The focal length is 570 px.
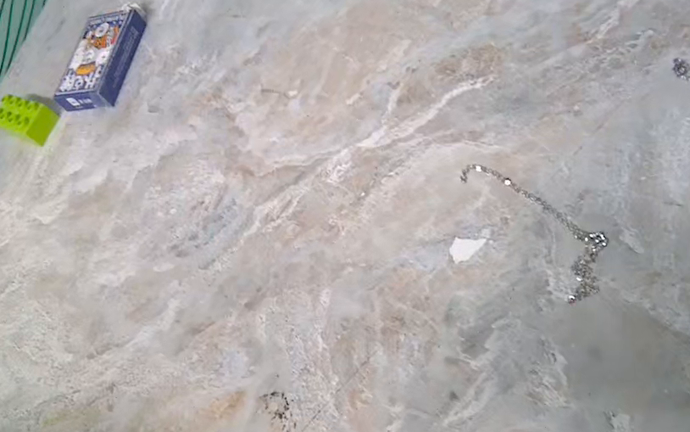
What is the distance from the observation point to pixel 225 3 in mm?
535

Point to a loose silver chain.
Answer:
(588,260)

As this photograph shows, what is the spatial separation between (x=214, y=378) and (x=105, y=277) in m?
0.136

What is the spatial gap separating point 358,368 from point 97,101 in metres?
0.357

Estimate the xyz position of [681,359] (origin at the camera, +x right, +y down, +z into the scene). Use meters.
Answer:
(0.155, 0.062, 0.256)

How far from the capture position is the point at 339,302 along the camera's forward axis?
338 mm

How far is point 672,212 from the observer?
0.292 metres

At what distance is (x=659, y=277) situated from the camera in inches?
10.95

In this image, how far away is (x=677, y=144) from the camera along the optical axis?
1.016ft

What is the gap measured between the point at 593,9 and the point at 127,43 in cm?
39.6

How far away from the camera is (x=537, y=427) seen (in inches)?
10.38

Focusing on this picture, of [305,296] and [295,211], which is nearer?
[305,296]

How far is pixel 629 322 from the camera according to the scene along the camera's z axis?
0.273 meters

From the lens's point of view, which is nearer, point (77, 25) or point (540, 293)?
point (540, 293)

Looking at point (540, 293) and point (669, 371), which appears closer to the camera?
point (669, 371)

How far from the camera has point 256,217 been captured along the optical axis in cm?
39.6

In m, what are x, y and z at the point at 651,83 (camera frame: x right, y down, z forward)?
(0.172, -0.067, 0.334)

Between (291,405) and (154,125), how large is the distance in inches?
10.82

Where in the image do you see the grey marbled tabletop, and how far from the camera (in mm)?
(312, 149), 406 mm
